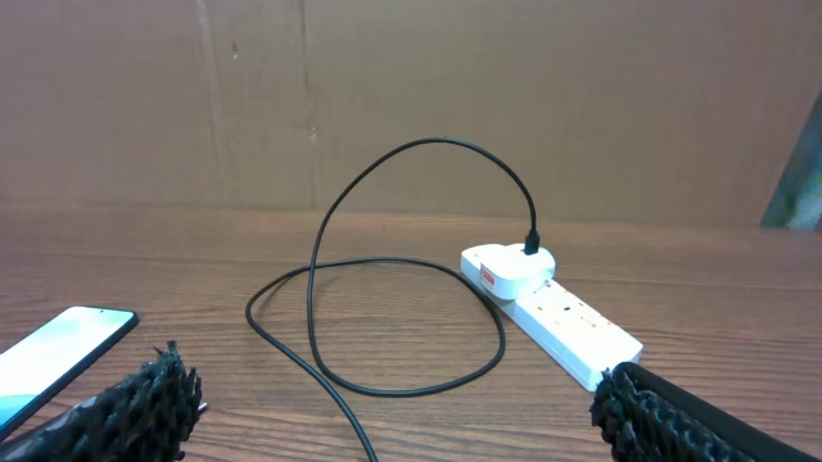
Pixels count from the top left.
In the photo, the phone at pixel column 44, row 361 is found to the left of the gripper.
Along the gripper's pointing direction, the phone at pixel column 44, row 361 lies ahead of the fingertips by 7 inches.
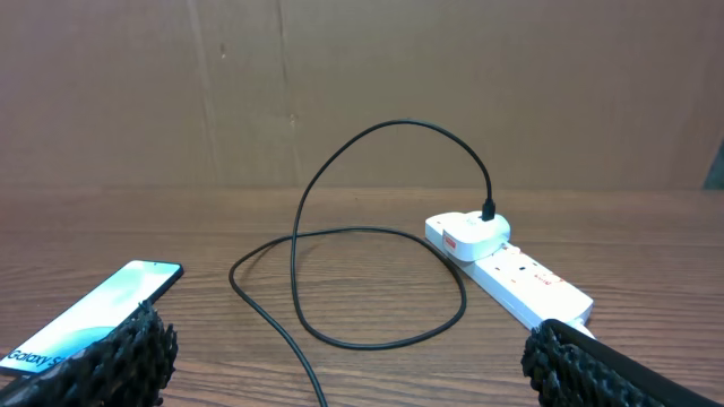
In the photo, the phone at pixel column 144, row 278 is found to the left of the gripper.
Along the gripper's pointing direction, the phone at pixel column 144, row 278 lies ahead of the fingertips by 10 inches.
